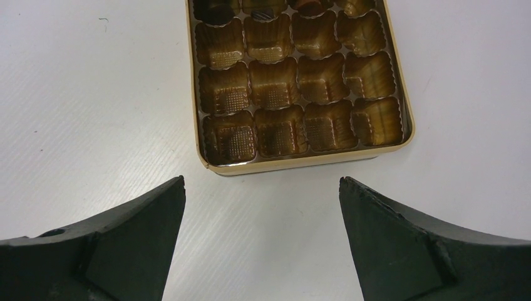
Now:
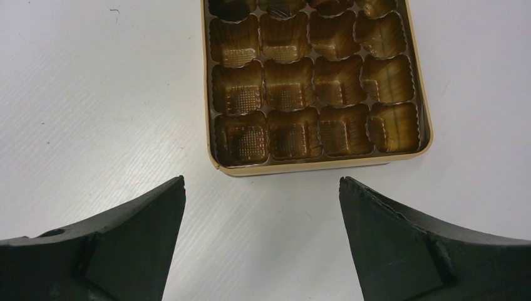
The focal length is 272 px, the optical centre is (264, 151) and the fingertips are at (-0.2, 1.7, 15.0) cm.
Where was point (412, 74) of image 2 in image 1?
[393, 69]
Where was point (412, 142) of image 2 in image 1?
[396, 134]
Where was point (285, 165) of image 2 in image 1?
[272, 162]
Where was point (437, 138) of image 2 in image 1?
[420, 131]
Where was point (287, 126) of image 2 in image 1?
[275, 125]
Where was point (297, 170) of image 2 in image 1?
[286, 168]
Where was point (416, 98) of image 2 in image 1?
[398, 93]
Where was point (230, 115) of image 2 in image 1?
[218, 115]
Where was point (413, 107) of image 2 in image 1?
[395, 101]
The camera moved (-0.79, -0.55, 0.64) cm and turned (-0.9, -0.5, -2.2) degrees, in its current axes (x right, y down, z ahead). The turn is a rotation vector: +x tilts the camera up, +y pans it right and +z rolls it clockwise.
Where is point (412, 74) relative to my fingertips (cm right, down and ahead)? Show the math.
Same point in image 1: (393, 69)
Lens distortion: small, but the parallax is too slight for a reliable depth
Depth by eye ≈ 23.1 cm
Right of the camera ≈ 12.8 cm
Down from the camera ≈ -6.6 cm
From the fingertips = (right, down, depth) − fingertips = (12.8, -6.6, 23.1) − (-0.2, 1.7, 15.0) = (13.0, -8.3, 8.1) cm
Would closing now pinch that exact spot? no
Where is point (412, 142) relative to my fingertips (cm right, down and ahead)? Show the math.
Same point in image 1: (396, 134)
Lens distortion: small, but the parallax is too slight for a reliable depth
Depth by eye ≈ 23.1 cm
Right of the camera = (x − centre x) × depth / focal length = (412 − 264) × 23.1 / 272 = 12.6 cm
Down from the camera = (y − centre y) × depth / focal length = (142 − 151) × 23.1 / 272 = -0.8 cm
From the fingertips = (right, down, depth) − fingertips = (12.6, -0.8, 23.1) − (-0.2, 1.7, 15.0) = (12.8, -2.5, 8.1) cm
Would closing now pinch that exact spot? no
